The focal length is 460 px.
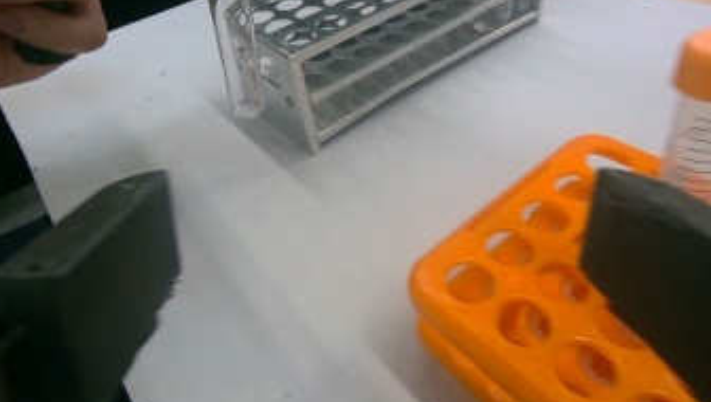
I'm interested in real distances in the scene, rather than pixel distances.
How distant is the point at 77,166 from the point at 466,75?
0.300 m

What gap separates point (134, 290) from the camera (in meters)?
0.075

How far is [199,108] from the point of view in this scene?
369 mm

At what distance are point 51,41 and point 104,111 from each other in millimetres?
194

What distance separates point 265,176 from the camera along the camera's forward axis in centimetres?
29.8

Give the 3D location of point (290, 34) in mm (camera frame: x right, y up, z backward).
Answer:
(-39, 101, -276)

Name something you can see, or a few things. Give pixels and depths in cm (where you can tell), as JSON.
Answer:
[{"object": "orange rack", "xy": [534, 299], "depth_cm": 15.8}, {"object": "clear tube", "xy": [231, 37]}, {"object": "metal rack", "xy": [396, 13]}]

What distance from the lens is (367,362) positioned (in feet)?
0.660

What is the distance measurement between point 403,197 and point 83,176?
23.1 cm

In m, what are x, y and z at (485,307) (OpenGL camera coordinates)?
(0.044, -0.036, -0.158)

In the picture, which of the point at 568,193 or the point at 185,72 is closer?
the point at 568,193

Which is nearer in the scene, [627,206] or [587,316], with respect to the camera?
[627,206]

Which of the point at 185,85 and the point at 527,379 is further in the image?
the point at 185,85

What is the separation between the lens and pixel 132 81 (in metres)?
0.419

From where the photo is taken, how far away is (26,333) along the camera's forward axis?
0.195 feet

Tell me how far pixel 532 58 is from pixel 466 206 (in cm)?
16.7

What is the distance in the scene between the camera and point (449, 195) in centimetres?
26.6

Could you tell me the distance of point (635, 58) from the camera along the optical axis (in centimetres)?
34.0
